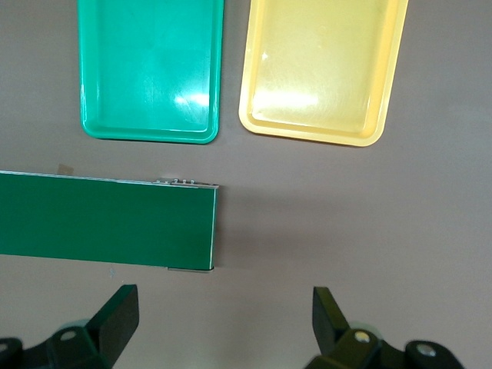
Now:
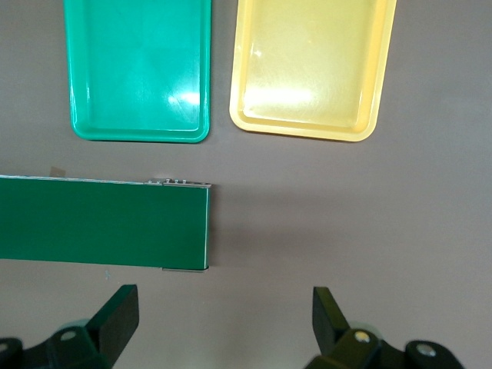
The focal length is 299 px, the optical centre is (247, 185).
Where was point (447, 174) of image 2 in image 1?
[452, 180]
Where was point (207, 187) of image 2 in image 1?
[214, 188]
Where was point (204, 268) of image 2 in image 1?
[210, 269]
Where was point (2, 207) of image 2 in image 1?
[10, 203]
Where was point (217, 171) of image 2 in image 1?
[224, 172]
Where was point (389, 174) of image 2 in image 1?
[395, 180]
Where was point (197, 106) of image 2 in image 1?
[206, 107]
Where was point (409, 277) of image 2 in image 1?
[412, 283]
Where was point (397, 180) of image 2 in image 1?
[402, 185]
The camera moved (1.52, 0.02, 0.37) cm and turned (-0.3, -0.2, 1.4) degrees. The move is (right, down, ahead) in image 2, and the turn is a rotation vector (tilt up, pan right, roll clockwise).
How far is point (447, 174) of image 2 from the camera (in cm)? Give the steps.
In image 1: (452, 180)
Lens distortion: small
Without the rotation = (452, 180) rotated by (0.3, 0.2, -1.4) degrees = (453, 173)
Parallax in x = 453 - 447 = 6 px, too small to triangulate
Depth ~ 56.9 cm
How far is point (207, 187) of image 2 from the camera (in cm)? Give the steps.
In image 1: (214, 188)
Lens distortion: small
Without the rotation = (214, 188) rotated by (0.3, 0.2, -1.4) degrees = (215, 187)
Parallax in x = 215 - 207 = 8 px, too small to triangulate
Depth ~ 51.5 cm
